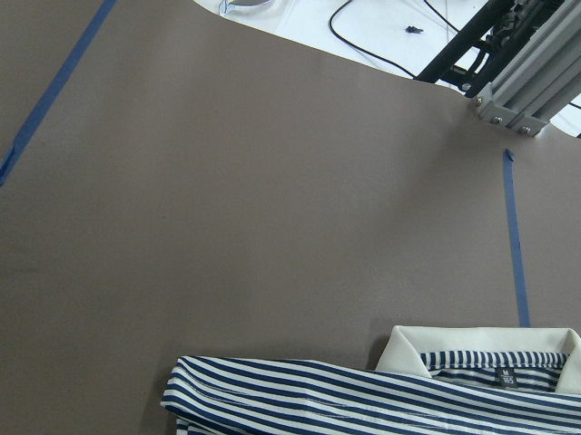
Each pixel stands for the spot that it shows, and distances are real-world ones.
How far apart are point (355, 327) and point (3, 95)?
305 millimetres

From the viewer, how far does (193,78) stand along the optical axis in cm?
36.1

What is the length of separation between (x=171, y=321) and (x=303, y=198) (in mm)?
135

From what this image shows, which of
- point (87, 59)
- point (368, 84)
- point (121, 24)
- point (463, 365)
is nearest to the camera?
point (463, 365)

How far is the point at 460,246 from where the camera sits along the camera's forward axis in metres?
0.347

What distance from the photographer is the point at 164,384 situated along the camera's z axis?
0.246 metres

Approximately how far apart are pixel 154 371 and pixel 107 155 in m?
0.157

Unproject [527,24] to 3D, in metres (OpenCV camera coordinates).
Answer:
(0.243, -0.201, 0.431)

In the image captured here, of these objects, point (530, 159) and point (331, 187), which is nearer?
point (331, 187)

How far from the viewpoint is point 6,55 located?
32.5 centimetres

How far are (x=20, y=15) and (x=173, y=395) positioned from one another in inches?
12.99

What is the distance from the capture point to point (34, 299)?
9.86 inches

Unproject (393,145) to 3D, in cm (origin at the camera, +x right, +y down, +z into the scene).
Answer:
(9.3, -6.8, 38.2)

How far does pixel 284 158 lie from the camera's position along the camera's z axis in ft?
1.131

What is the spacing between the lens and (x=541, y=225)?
1.250ft

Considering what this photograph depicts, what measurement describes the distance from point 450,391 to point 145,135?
0.925 ft

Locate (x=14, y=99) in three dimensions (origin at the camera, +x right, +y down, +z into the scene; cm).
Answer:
(-20.3, -8.9, 30.9)

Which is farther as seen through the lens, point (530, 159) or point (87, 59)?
point (530, 159)

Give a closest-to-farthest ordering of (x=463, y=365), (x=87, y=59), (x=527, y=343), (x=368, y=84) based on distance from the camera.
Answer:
(x=463, y=365) → (x=527, y=343) → (x=87, y=59) → (x=368, y=84)

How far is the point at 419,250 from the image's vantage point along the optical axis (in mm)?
335

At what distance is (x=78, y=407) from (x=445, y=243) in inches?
11.06

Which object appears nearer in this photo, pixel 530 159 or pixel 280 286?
pixel 280 286

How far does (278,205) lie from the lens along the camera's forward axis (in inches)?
12.68
